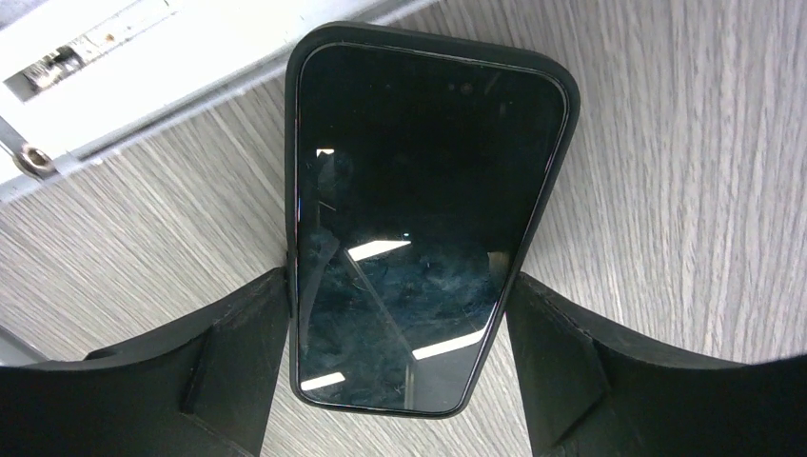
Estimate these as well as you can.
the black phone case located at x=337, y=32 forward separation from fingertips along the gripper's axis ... 0.017 meters
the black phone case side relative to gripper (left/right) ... left
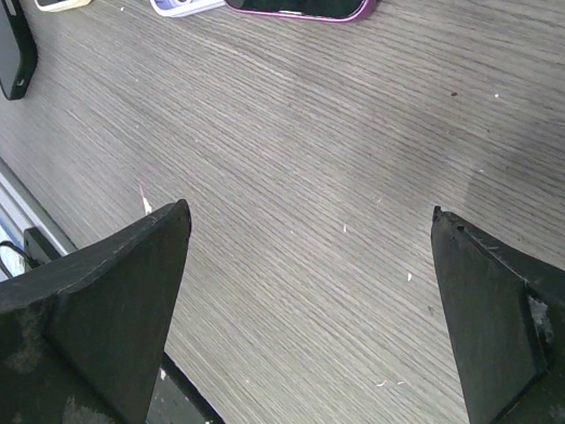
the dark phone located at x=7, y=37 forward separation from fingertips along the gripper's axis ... 0.251 meters
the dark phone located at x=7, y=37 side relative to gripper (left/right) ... left
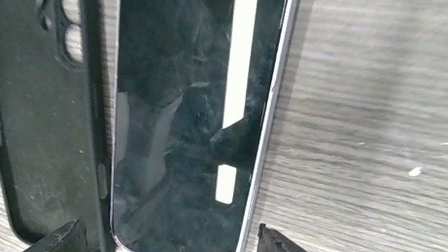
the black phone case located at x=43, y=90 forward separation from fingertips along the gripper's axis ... 0.097 meters
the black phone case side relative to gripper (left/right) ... left
